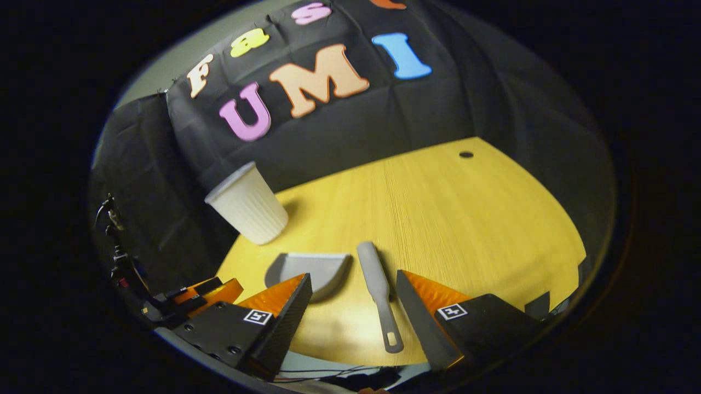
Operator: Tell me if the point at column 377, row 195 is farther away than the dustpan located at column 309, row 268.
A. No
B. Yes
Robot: B
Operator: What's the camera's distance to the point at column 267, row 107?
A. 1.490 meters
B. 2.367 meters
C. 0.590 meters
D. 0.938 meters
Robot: C
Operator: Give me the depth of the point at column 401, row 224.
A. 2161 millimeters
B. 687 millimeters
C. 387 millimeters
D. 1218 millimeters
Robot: C
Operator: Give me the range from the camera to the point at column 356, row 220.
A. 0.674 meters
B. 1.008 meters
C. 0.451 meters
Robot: C
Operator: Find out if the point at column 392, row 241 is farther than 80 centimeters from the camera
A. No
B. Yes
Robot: A
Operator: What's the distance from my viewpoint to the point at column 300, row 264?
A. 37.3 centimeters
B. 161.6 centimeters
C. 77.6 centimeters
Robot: A
